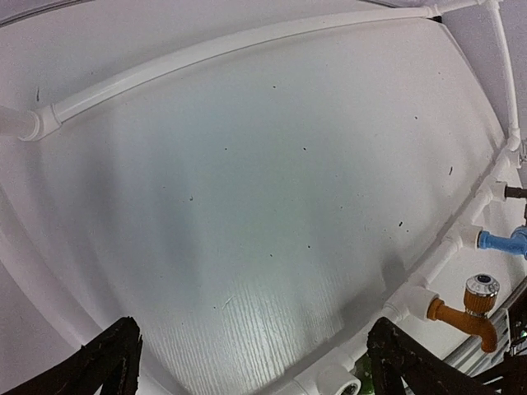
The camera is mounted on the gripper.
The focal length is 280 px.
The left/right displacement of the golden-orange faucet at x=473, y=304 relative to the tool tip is 21.9 centimeters right.
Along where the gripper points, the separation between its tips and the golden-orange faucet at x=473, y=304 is 7.9 centimeters.
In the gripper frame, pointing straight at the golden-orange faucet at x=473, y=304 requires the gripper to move down.
